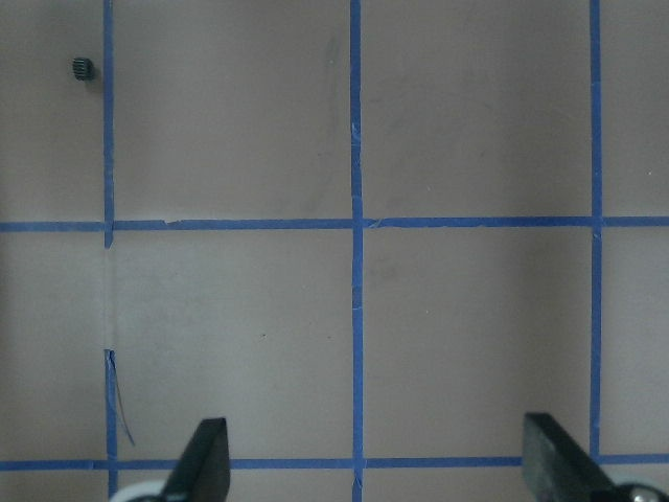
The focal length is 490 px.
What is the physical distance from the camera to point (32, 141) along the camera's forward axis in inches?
18.86

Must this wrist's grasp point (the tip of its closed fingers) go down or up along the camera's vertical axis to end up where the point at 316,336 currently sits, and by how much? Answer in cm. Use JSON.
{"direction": "down", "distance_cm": 2.7}

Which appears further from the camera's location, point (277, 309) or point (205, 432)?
point (277, 309)

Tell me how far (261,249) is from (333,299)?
0.087 meters

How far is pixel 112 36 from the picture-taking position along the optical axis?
0.476 metres

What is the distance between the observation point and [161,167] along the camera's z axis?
0.480 metres

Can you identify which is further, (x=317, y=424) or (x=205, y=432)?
(x=317, y=424)

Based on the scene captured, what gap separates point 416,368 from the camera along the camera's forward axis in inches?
19.17

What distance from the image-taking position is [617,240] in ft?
1.587

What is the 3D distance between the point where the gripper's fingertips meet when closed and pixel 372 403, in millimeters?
342

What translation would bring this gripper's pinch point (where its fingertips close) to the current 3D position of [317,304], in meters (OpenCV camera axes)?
(-0.031, -0.004, 0.325)

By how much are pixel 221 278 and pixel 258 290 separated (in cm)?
3.9

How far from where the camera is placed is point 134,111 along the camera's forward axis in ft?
1.570

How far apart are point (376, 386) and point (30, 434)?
353 mm

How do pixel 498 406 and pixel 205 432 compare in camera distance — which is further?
pixel 498 406

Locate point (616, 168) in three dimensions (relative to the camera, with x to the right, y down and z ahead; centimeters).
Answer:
(27.7, -8.2, 48.2)

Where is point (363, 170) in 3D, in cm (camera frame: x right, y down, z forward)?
(2.6, -7.9, 48.1)

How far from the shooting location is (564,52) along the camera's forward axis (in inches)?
18.82

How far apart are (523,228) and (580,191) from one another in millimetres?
68

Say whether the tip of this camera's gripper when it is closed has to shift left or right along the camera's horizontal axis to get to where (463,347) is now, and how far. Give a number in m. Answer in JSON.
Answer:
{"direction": "right", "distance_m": 0.115}

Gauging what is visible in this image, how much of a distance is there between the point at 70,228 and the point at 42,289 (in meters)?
0.067

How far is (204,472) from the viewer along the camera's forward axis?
0.392ft

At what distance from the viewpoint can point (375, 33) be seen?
47.7 cm

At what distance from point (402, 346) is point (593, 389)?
19.7 centimetres

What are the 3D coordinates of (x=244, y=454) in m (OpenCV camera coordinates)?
(-0.093, 0.205, 0.489)
